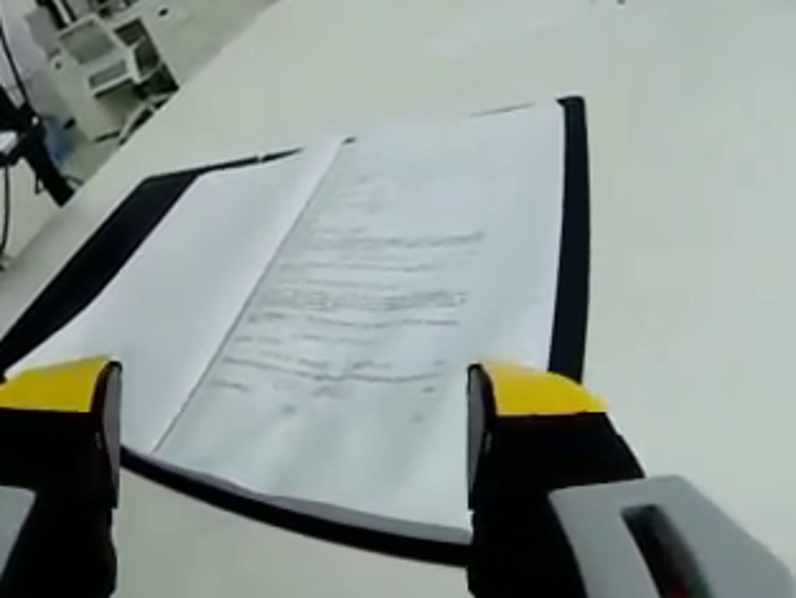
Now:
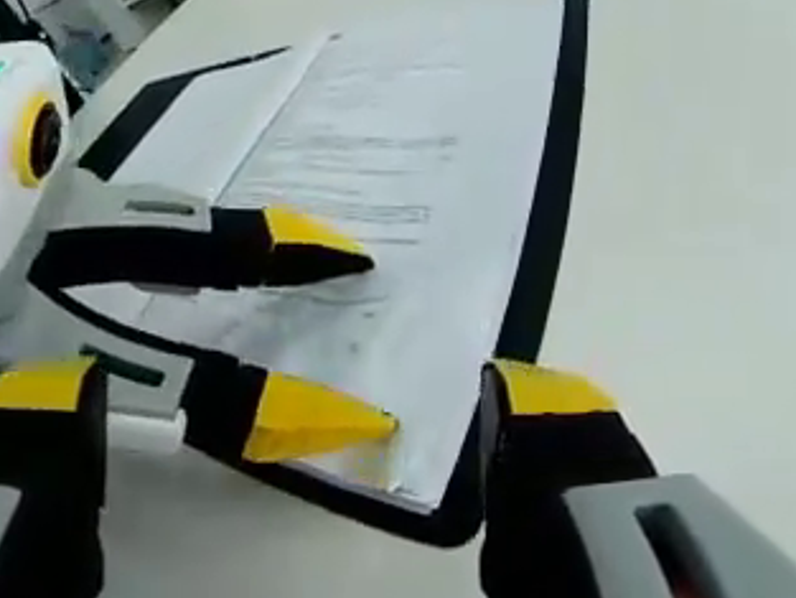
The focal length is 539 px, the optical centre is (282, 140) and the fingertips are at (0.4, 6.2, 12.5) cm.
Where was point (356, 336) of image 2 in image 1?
[418, 409]
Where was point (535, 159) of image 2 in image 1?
[554, 250]
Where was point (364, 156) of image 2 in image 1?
[396, 254]
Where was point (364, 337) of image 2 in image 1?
[427, 409]
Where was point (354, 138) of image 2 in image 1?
[384, 239]
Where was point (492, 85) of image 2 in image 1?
[507, 187]
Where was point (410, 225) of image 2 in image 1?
[448, 308]
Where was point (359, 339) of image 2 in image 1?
[422, 412]
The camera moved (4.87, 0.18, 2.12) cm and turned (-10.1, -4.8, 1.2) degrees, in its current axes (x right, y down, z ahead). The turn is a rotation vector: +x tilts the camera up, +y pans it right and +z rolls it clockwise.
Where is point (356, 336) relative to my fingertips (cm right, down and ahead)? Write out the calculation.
Same point in image 1: (418, 409)
Lens distortion: too large to triangulate
Estimated depth ~ 19.4 cm
Right of the camera ~ 2.8 cm
Down from the camera ~ 7.5 cm
Offset = (right, down, depth) - fingertips = (2.8, 7.5, 19.4) - (0.4, 6.2, 12.5) = (2.4, 1.3, 6.9) cm
Would the fingertips close on that exact spot? no
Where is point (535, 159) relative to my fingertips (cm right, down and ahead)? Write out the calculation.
Same point in image 1: (554, 250)
Lens distortion: too large to triangulate
Estimated depth ~ 21.7 cm
Right of the camera ~ 11.0 cm
Down from the camera ~ 0.8 cm
Offset = (right, down, depth) - fingertips = (11.0, 0.8, 21.7) - (0.4, 6.2, 12.5) = (10.6, -5.4, 9.2) cm
Would the fingertips close on that exact spot? no
